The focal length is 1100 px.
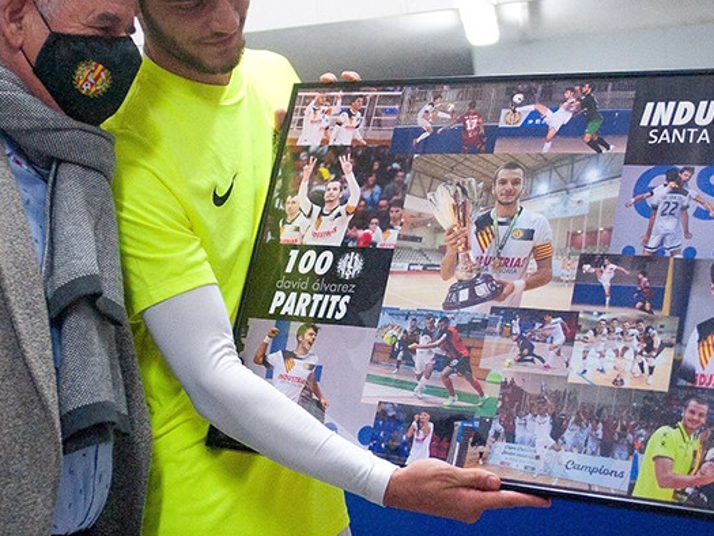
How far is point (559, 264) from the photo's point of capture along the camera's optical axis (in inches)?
58.3

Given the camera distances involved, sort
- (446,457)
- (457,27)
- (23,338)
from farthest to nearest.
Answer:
(457,27), (446,457), (23,338)

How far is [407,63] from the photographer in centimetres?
326

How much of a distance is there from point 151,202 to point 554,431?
0.60 meters

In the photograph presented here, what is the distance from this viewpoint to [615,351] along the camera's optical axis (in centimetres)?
142

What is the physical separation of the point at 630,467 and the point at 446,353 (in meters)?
0.27

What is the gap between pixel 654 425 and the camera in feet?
4.52

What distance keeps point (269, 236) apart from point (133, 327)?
0.24 m

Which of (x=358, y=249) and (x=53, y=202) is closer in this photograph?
(x=53, y=202)

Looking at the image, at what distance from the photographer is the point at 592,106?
1.51m

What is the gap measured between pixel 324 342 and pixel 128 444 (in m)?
0.31

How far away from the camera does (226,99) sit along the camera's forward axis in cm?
161

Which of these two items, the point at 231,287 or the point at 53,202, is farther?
the point at 231,287

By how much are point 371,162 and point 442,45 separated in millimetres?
1754

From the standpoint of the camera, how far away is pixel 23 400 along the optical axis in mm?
1221

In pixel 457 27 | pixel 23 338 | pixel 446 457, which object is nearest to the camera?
pixel 23 338

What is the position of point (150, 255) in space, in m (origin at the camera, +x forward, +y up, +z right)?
(1.43, 0.02, -0.27)

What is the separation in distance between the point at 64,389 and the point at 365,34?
224 cm

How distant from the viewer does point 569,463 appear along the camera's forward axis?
4.61 ft

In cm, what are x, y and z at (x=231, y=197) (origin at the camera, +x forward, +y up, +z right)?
(157, 10, -18)

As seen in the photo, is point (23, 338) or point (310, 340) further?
point (310, 340)

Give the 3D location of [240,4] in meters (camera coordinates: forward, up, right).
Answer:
(1.56, 0.38, -0.17)

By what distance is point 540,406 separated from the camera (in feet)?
4.70
